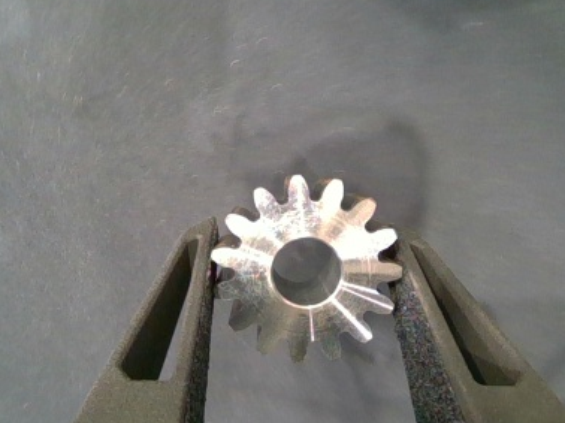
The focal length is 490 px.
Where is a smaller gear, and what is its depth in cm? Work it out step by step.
Pixel: (263, 289)
Opposite edges: (294, 175), (316, 341)
Span in pixels = √((316 - 294)² + (341 - 175)²) = 167 px
True span ≈ 3.7 cm
Depth = focal length · true span / span in pixels = 490 · 3.7 / 167 = 10.9 cm
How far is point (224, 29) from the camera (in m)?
0.16
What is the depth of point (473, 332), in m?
0.09
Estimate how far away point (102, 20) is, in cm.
16.1
